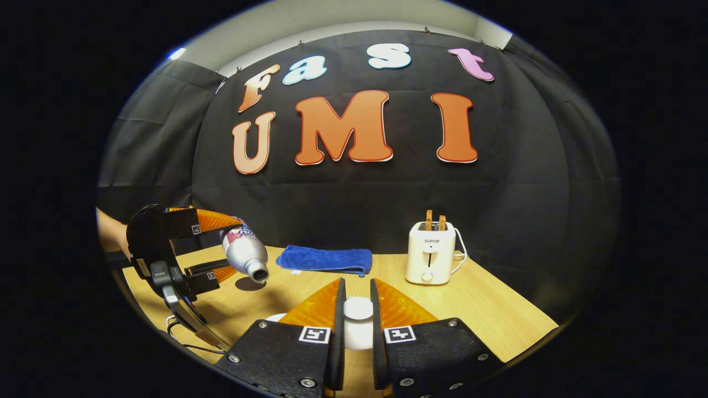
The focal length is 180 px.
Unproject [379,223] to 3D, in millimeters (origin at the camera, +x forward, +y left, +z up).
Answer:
(635, -87, -84)

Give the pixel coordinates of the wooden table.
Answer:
[487,315]

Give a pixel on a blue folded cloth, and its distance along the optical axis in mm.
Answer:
(325, 258), 608 mm

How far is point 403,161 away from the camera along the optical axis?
0.57 m

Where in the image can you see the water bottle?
(246,255)

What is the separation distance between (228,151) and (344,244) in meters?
0.79

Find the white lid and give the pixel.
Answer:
(357, 309)

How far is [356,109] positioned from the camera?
0.57 m

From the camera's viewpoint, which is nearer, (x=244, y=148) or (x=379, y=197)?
(x=379, y=197)

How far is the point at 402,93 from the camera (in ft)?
1.70

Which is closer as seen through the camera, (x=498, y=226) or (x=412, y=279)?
(x=412, y=279)

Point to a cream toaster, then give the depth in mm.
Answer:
(430, 253), 388 mm

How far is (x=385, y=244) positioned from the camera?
0.65 metres

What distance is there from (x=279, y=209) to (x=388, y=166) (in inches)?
19.24

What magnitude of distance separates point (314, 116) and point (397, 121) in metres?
0.32

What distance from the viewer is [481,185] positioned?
0.51 metres

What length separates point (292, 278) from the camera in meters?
0.48

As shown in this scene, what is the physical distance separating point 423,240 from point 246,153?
831mm

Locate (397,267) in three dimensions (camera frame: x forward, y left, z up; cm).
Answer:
(54.7, -14.2, -24.7)

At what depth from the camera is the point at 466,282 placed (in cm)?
36.4

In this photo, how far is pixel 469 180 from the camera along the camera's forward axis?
522 millimetres
